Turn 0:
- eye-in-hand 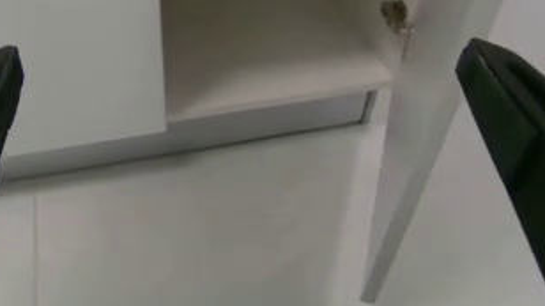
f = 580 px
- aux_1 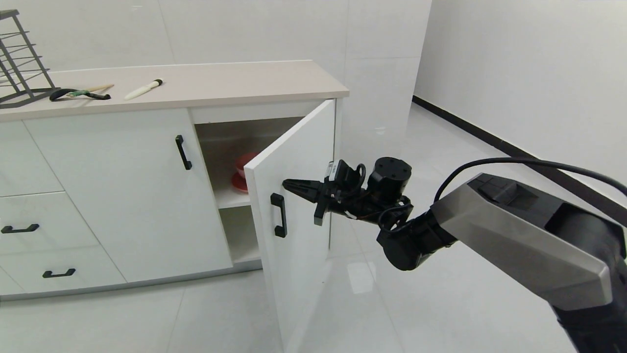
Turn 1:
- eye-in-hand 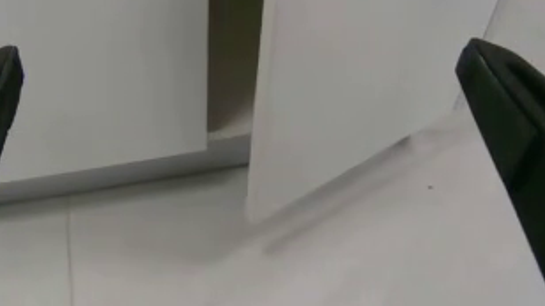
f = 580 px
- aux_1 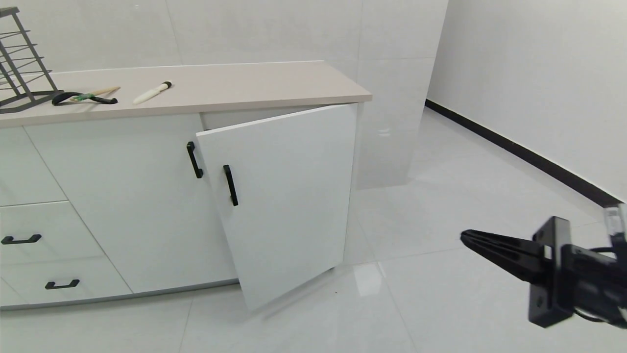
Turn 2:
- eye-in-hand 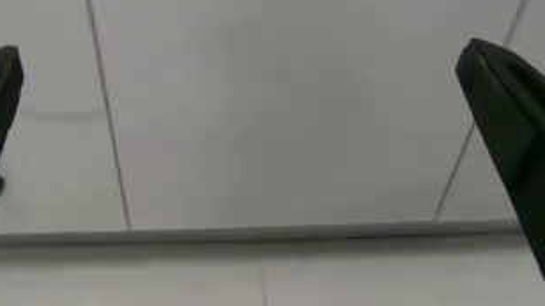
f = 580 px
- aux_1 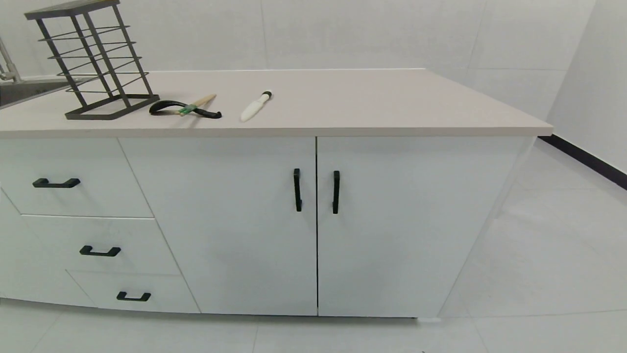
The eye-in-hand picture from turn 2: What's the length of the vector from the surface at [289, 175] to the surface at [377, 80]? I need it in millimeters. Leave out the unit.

151

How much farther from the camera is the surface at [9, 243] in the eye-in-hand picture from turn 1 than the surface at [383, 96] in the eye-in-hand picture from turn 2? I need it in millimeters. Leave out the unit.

200

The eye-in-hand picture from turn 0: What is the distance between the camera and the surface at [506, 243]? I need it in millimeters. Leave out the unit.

880

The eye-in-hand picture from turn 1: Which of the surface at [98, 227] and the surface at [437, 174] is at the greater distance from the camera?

surface at [437, 174]

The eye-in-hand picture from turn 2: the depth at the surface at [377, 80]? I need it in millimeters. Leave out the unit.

568

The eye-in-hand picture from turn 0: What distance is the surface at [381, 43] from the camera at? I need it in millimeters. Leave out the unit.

918

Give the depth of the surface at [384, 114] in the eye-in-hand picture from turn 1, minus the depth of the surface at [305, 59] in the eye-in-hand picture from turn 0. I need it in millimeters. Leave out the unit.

-156

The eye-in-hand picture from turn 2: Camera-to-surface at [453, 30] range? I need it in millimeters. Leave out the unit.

536

